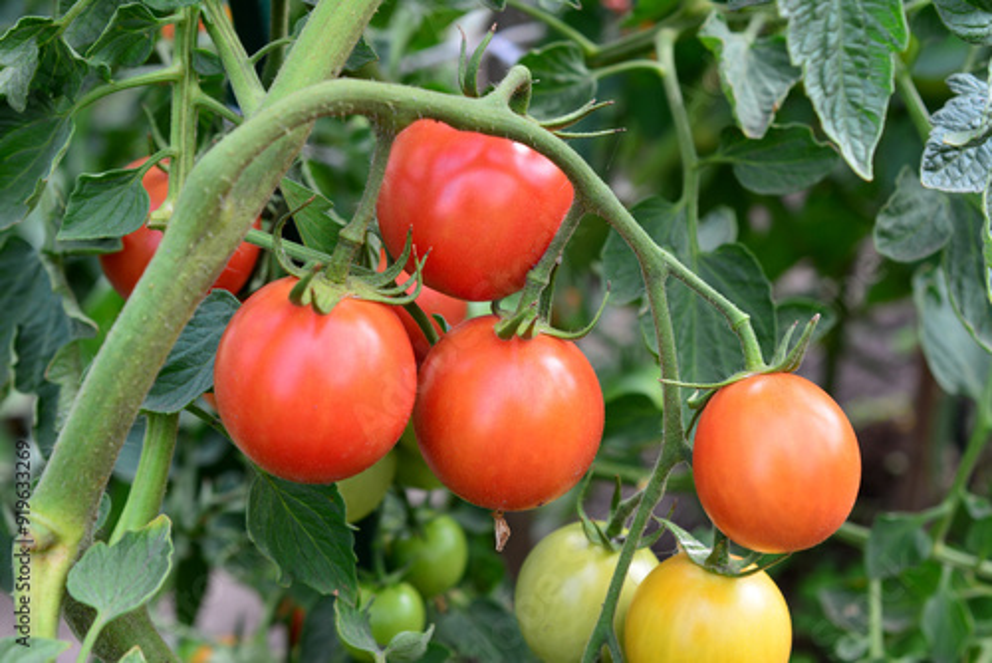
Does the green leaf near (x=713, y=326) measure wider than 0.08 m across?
No
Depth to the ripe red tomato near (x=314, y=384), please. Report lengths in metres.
Approximately 0.468 m
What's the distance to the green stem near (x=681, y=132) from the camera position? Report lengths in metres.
Approximately 0.642 m
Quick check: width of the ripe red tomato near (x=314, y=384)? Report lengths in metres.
Approximately 0.064 m
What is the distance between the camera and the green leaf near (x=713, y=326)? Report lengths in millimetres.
Approximately 599 mm
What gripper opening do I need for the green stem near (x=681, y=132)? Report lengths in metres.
Approximately 0.007 m
